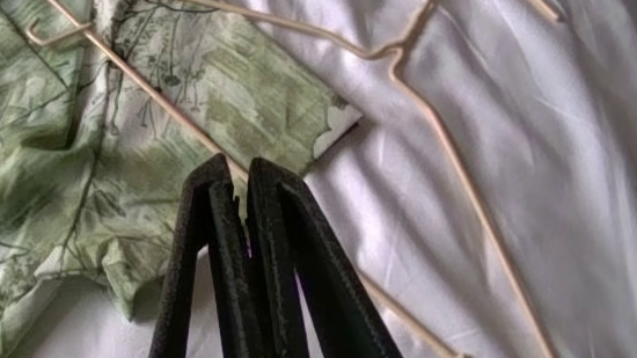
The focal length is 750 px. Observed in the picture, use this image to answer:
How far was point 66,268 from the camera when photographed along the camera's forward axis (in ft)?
1.132

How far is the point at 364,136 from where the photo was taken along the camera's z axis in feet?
1.357

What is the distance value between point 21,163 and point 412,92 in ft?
0.711

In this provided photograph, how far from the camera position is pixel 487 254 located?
1.270 ft

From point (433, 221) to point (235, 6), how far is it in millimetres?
173

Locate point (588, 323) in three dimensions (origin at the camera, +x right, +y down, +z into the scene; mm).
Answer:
(128, 71, 384)

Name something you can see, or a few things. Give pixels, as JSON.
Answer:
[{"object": "wire hanger", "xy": [427, 139]}]

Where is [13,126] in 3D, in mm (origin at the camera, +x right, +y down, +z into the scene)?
(-168, -29, 389)

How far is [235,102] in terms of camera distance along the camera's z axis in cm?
41.7

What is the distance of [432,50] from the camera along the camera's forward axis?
0.446 metres

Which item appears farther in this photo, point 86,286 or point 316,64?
point 316,64

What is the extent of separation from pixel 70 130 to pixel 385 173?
175mm

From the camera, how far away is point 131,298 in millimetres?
346

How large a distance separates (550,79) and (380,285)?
0.162 metres

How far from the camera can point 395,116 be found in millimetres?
422

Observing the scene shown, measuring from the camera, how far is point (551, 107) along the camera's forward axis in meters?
0.437
